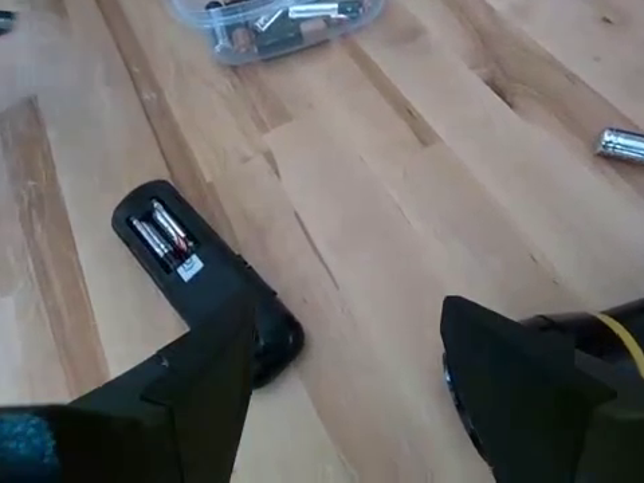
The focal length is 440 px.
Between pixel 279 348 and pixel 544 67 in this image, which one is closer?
pixel 279 348

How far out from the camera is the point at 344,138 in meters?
0.262

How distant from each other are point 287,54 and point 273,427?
236mm

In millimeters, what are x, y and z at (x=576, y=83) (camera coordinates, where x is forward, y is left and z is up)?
(251, -146, 91)

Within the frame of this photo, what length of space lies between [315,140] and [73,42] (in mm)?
235

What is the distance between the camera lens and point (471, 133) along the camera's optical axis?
249 mm

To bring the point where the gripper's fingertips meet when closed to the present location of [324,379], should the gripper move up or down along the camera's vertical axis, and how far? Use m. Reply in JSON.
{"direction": "down", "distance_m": 0.046}

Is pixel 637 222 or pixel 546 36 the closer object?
pixel 637 222

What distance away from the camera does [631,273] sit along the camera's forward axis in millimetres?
204

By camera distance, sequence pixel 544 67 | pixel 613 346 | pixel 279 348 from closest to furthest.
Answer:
pixel 613 346 → pixel 279 348 → pixel 544 67

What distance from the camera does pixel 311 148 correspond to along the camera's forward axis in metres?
0.263

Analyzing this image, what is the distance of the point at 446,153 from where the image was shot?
9.69 inches

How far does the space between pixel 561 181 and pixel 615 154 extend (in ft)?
0.096

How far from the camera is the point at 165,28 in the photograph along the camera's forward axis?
0.333m

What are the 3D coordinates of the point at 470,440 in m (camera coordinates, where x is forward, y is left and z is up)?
(0.185, -0.063, -0.085)

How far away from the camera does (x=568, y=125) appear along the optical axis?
24.1 cm

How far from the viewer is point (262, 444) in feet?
0.646

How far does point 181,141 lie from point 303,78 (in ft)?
0.295

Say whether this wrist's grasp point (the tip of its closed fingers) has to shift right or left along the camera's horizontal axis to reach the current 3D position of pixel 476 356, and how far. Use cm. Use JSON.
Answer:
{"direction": "right", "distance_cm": 2.3}

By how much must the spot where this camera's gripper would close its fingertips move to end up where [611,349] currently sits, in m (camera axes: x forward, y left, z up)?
(0.043, -0.092, -0.019)

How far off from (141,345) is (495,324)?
0.635 ft

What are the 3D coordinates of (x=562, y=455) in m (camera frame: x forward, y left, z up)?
(0.065, -0.036, -0.032)

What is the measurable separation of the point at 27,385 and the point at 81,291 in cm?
5.5

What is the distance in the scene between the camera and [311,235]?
0.238 metres

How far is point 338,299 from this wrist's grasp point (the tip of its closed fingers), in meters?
0.112

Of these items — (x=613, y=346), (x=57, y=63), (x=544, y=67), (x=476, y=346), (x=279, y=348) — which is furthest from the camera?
(x=57, y=63)

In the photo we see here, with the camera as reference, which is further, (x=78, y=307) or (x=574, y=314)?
(x=78, y=307)
